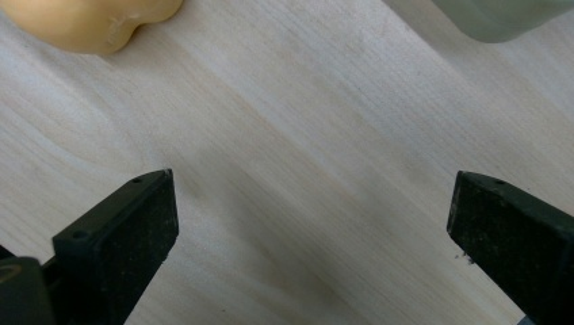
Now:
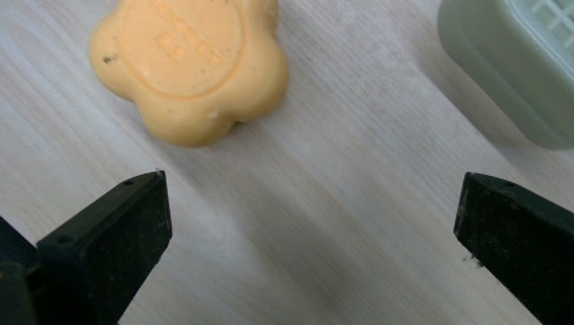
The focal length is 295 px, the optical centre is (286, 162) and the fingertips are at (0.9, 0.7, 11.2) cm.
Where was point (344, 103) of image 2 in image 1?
[259, 4]
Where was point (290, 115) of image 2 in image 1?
[201, 22]
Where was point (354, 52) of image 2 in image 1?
out of view
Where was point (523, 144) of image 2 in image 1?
[457, 38]
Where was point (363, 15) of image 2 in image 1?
out of view
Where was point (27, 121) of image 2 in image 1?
out of view
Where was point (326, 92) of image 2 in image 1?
out of view
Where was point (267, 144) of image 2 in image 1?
[179, 56]
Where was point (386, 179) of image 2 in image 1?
[313, 86]
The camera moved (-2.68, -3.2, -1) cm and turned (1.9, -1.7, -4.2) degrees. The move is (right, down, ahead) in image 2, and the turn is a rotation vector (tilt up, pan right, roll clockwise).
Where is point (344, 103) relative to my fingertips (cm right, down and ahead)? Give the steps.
Match in image 1: (259, 4)
Lens distortion: small
With the camera's turn undone = (259, 4) rotated by (-1.9, 1.7, 4.2) degrees = (279, 15)
Parallax in y = 15 - 103 = -88 px
Pixels from centre = 15 - 162 = -147 px
Depth = (focal length * move down - pixels from centre * move ahead) / parallax = (295 * (-3.2) - (-147) * (-1)) / (-88) = (-944 - 147) / (-88) = -1091 / (-88) = 12.4 cm
Right of the camera = (x - centre x) * depth / focal length = (344 - 286) * 12.4 / 295 = 2.4 cm
Down from the camera = (y - centre y) * depth / focal length = (103 - 162) * 12.4 / 295 = -2.5 cm
Offset = (right, down, depth) - fingertips = (2.4, -2.5, 12.4) - (0.9, 0.7, 11.2) = (1.5, -3.2, 1.2) cm
Is that point where the fingertips would close? no
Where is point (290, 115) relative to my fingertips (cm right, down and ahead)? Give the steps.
Match in image 1: (201, 22)
Lens distortion: small
With the camera's turn undone = (201, 22) rotated by (-1.9, 1.7, 4.2) degrees = (221, 29)
Parallax in y = 29 - 115 = -86 px
Pixels from centre = 29 - 162 = -133 px
Depth = (focal length * move down - pixels from centre * move ahead) / parallax = (295 * (-3.2) - (-133) * (-1)) / (-86) = (-944 - 133) / (-86) = -1077 / (-86) = 12.5 cm
Right of the camera = (x - centre x) * depth / focal length = (290 - 286) * 12.5 / 295 = 0.2 cm
Down from the camera = (y - centre y) * depth / focal length = (115 - 162) * 12.5 / 295 = -2.0 cm
Offset = (right, down, depth) - fingertips = (0.2, -2.0, 12.5) - (0.9, 0.7, 11.2) = (-0.7, -2.7, 1.3) cm
Is that point where the fingertips would close? no
